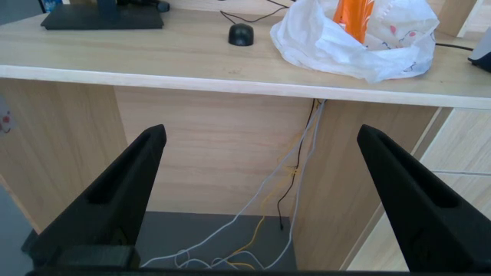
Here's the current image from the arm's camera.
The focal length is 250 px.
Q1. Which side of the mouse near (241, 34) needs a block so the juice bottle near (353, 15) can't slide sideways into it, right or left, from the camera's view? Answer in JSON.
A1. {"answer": "right"}

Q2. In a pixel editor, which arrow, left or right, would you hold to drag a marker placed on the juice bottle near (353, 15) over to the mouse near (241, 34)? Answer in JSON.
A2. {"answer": "left"}

